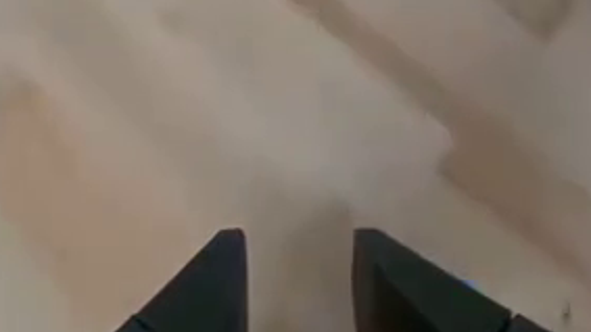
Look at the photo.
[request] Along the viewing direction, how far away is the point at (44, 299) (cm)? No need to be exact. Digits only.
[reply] 26
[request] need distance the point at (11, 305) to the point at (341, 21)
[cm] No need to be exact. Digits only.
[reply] 17
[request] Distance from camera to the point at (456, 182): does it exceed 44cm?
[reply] No.
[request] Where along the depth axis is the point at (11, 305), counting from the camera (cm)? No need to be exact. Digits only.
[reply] 26
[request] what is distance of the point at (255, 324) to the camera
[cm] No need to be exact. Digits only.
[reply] 24
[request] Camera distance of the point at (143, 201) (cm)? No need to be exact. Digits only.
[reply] 25
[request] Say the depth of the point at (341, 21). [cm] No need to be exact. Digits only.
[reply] 24
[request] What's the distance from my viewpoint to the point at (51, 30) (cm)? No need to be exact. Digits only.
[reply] 26
